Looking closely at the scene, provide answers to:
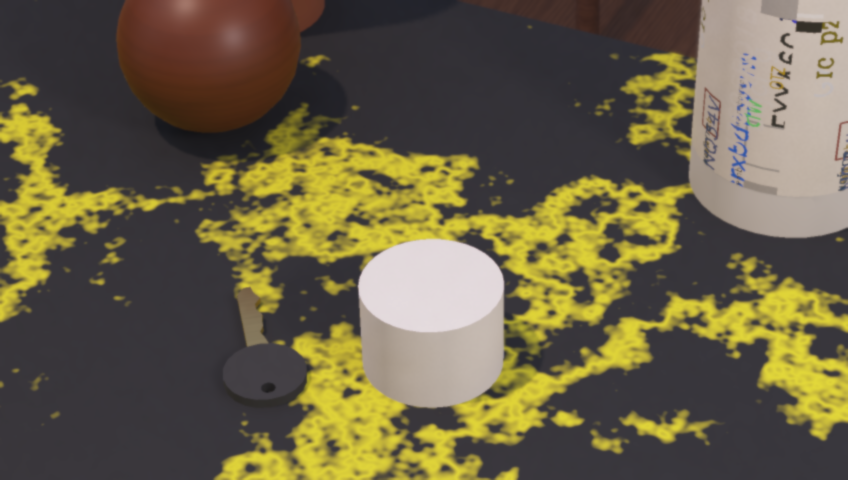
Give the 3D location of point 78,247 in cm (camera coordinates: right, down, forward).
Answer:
(-10.1, 0.2, 58.2)

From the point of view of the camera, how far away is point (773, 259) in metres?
0.57

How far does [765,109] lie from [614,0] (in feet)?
6.33

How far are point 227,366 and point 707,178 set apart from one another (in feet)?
0.51

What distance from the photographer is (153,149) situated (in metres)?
0.62

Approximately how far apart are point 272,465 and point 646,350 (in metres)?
0.11

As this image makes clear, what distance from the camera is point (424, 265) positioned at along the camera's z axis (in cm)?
53.1

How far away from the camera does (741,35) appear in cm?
54.6

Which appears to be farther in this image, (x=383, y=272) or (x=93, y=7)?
(x=93, y=7)

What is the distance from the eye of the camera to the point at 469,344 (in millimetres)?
516

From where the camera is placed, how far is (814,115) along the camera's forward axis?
1.812 feet

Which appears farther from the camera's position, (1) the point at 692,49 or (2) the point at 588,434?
(1) the point at 692,49

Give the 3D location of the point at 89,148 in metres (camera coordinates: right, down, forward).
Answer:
(-0.105, -0.029, 0.621)

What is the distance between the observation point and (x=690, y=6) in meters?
2.45

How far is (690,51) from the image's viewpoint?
2.37 metres

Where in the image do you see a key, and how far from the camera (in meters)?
(262, 363), 0.536 meters

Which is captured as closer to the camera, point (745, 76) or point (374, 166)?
point (745, 76)

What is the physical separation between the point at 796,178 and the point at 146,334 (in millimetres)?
189
